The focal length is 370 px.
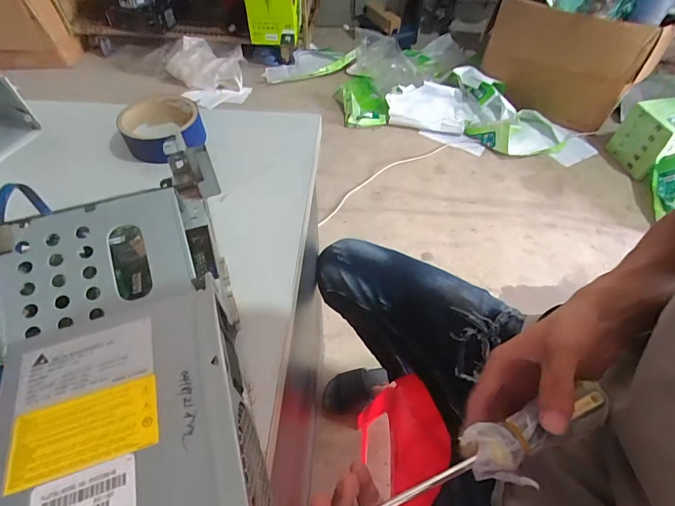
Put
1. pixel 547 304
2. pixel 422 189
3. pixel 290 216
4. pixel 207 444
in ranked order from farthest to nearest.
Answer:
pixel 422 189 → pixel 547 304 → pixel 290 216 → pixel 207 444

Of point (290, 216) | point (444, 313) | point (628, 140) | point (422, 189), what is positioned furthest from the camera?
point (628, 140)

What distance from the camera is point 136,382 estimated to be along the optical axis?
0.637 feet

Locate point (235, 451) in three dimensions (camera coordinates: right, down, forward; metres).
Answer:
(-0.049, 0.097, 0.180)

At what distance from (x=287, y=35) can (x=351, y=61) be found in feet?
1.25

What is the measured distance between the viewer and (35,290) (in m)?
0.26

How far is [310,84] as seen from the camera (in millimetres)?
2017

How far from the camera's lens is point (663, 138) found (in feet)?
4.95

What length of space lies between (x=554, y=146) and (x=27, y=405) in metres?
2.02

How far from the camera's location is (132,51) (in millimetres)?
2083

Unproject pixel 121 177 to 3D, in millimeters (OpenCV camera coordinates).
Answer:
(-298, -104, 512)

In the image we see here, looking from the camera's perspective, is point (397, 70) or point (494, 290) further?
point (397, 70)

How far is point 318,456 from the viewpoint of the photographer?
0.94m

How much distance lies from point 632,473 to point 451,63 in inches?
101.10

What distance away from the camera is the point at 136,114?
443mm

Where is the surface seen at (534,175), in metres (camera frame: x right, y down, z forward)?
(0.858, -0.337, 1.608)

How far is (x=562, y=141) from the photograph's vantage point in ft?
5.71

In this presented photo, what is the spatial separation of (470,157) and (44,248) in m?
1.67

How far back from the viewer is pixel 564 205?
1.53 m

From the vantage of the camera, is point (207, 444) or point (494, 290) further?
point (494, 290)

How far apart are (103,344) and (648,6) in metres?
2.26

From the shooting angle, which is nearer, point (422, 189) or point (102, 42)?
point (422, 189)

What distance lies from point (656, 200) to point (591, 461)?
157.1 cm
